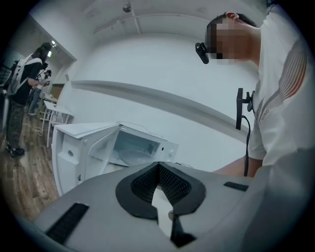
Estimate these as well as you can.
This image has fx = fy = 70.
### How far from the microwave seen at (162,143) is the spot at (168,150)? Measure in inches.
Somewhere around 2.6 inches.

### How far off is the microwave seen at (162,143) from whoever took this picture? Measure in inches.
20.0 inches from the camera.

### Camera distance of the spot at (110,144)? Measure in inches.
About 13.1 inches.

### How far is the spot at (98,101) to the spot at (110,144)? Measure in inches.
Straight line: 46.4 inches.

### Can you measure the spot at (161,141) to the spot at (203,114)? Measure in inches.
That's roughly 26.5 inches.

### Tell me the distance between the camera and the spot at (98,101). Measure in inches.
It's about 41.1 inches away.

